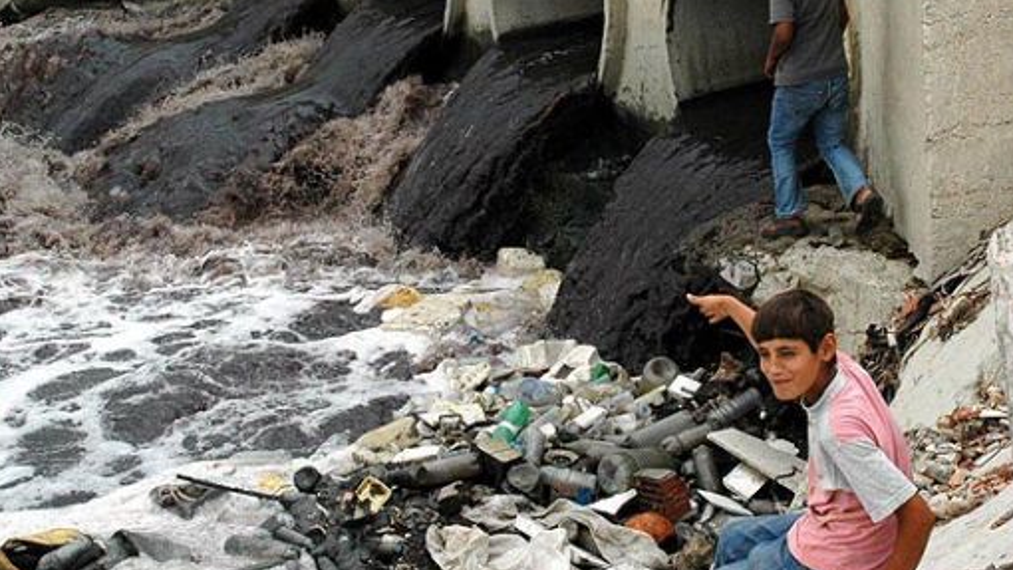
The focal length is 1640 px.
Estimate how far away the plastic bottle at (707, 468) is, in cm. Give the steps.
Edges: (700, 445), (713, 492)
Real span ≈ 21.3 cm
Apparent span = √((713 - 700)² + (492 - 445)²) = 49 px
Distance = focal length × real span / apparent span = 1640 × 21.3 / 49 = 712.9 cm
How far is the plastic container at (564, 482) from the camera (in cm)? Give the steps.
Edges: (540, 476), (597, 491)
Real span ≈ 25.7 cm
Apparent span = √((597 - 540)² + (491 - 476)²) = 59 px
Distance = focal length × real span / apparent span = 1640 × 25.7 / 59 = 714.4 cm
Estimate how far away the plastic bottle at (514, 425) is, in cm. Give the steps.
Edges: (523, 401), (502, 440)
Real span ≈ 21.4 cm
Apparent span = √((523 - 502)² + (440 - 401)²) = 44 px
Distance = focal length × real span / apparent span = 1640 × 21.4 / 44 = 797.6 cm
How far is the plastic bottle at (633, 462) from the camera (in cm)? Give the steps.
Edges: (599, 490), (674, 458)
Real span ≈ 35.1 cm
Apparent span = √((674 - 599)² + (490 - 458)²) = 82 px
Distance = focal length × real span / apparent span = 1640 × 35.1 / 82 = 702.0 cm
